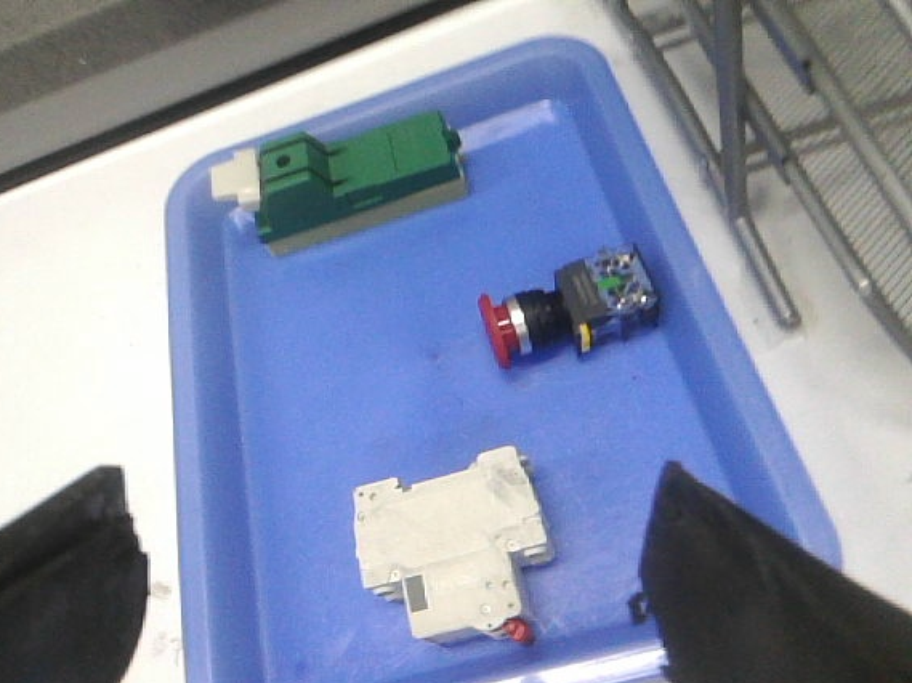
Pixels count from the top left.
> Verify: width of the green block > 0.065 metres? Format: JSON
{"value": false}
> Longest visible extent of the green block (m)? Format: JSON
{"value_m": 0.11}
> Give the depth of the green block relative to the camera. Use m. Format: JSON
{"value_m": 0.41}
